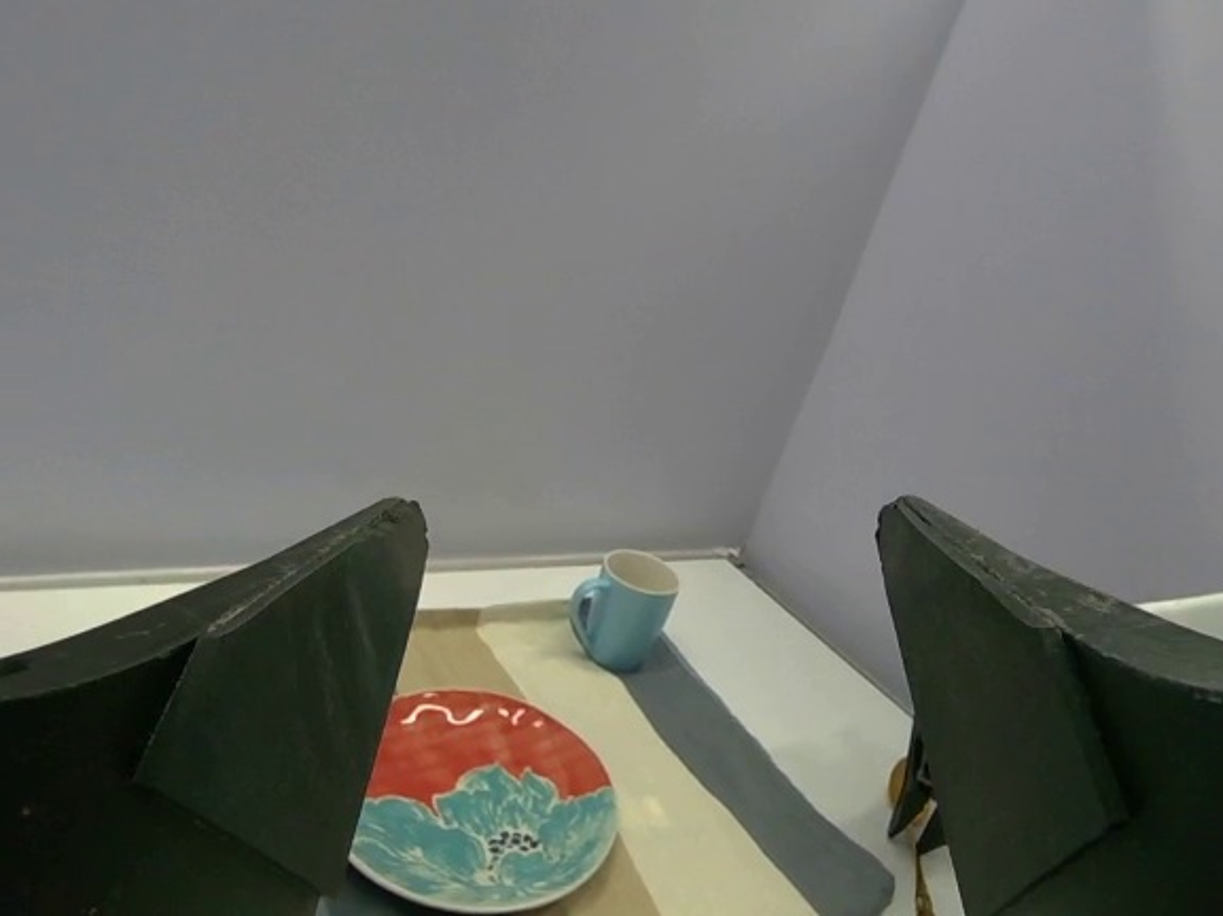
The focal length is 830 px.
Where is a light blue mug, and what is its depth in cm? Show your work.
Location: (619, 609)
Edge pixels: (589, 655), (654, 558)
Apparent size = √((654 - 589)² + (655 - 558)²) = 117 px
Actual size ≈ 11.8 cm
Depth = focal length · actual size / apparent size = 830 · 11.8 / 117 = 83.7 cm
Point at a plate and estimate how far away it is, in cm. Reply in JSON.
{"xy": [492, 804], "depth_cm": 61.1}
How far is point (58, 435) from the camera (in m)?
0.67
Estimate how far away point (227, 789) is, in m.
0.09
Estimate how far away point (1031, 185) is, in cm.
94.3
